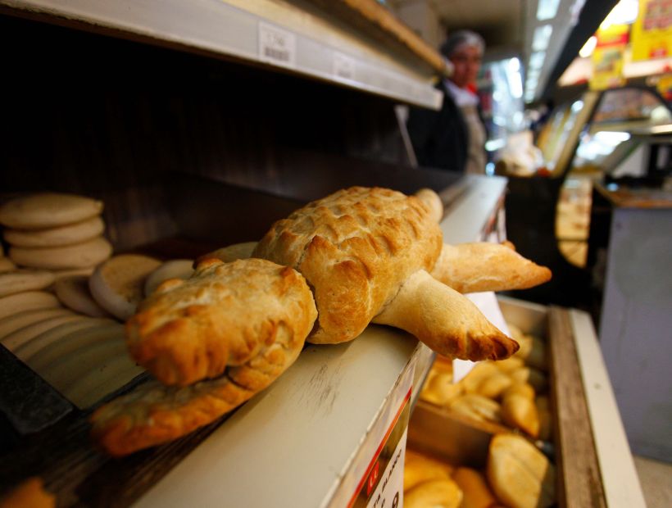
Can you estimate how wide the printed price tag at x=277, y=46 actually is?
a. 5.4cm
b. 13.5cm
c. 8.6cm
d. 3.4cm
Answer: a
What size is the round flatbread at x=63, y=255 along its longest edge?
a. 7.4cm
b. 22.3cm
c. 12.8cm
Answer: c
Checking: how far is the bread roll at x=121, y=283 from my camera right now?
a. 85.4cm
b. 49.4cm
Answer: b
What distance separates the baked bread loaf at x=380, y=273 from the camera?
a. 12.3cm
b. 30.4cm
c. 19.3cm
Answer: b
